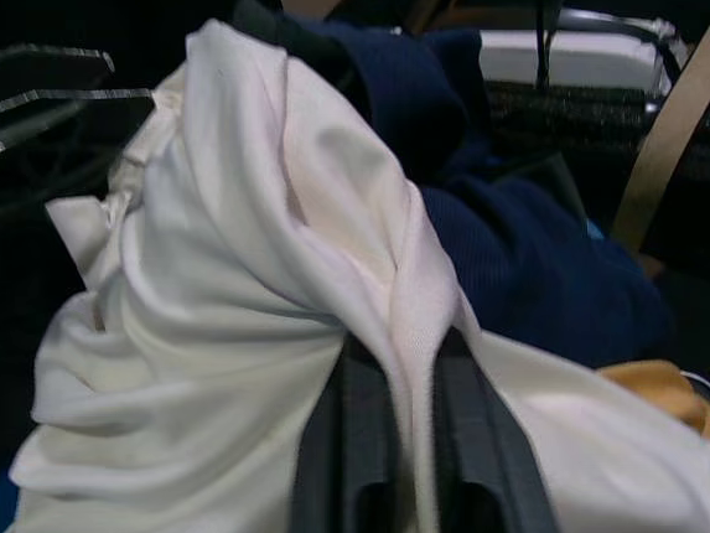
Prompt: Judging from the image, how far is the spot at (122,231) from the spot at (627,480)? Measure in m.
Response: roughly 0.136 m

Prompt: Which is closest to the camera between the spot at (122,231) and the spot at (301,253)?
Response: The spot at (301,253) is closer.

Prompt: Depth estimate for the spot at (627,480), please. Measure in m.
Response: Roughly 0.087 m.

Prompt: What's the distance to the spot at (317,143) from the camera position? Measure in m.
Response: It's 0.114 m away.

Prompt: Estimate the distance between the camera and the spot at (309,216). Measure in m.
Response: It's 0.110 m away.

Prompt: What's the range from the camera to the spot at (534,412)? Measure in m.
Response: Somewhere near 0.092 m.

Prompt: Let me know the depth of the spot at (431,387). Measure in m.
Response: That's 0.079 m.

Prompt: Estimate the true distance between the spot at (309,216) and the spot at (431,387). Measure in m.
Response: About 0.048 m.

